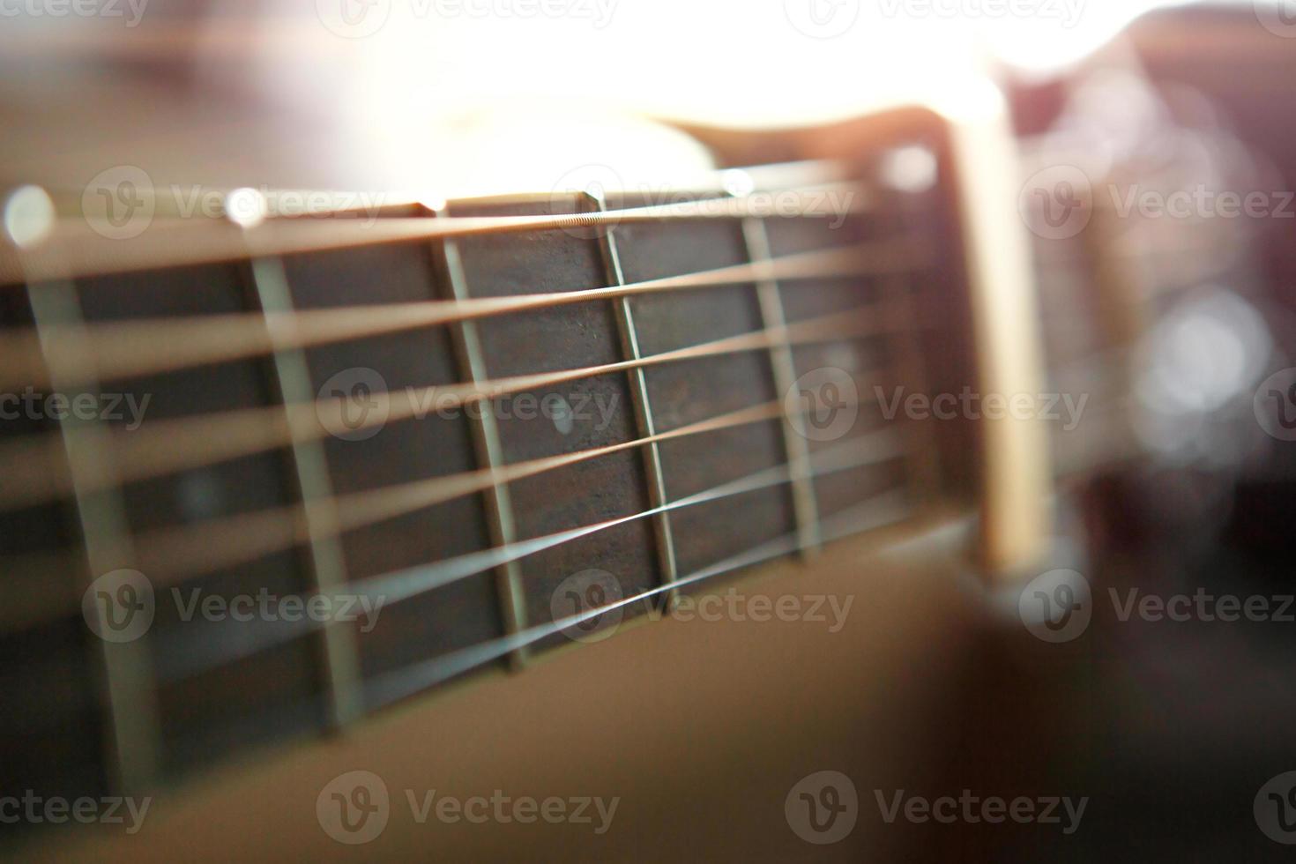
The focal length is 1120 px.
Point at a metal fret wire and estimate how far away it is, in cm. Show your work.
Pixel: (105, 561)
Opposite edges: (55, 285), (144, 786)
Size in the image = sqrt((144 - 55)**2 + (786 - 285)**2) = 509 px
True size ~ 5.0 cm
Depth = focal length * true size / size in the image = 1120 * 5.0 / 509 = 11.0 cm
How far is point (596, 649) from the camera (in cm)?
13.9
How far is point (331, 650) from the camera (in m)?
0.121
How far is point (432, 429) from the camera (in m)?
0.127
